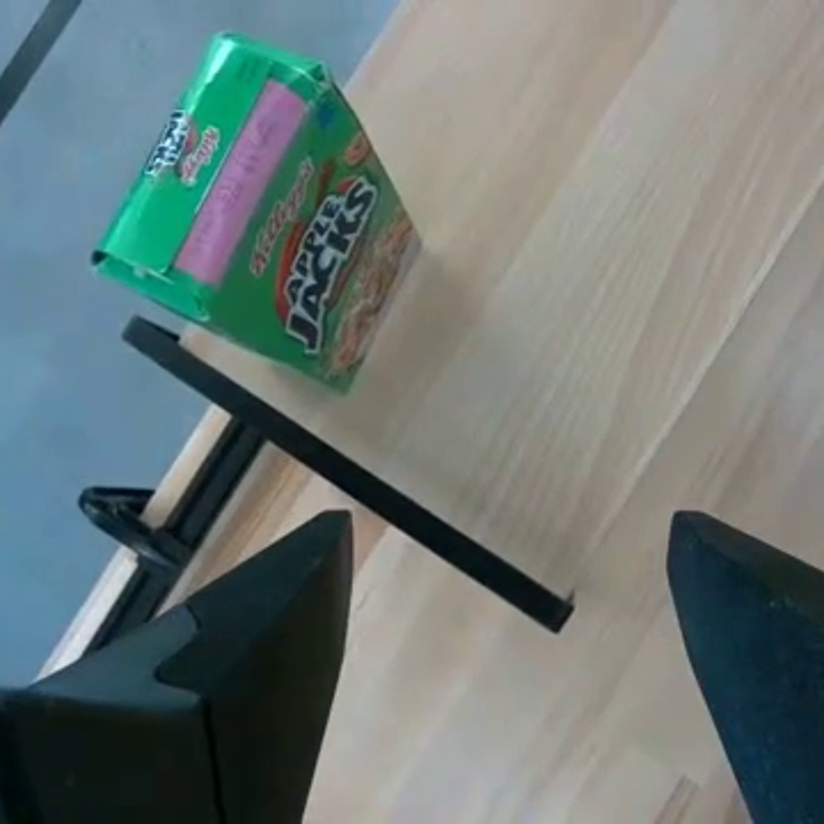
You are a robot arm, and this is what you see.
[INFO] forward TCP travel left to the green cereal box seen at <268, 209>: 4.4in
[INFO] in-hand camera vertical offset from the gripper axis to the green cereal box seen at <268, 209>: Up 1.6in
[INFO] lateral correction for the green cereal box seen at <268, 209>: Left
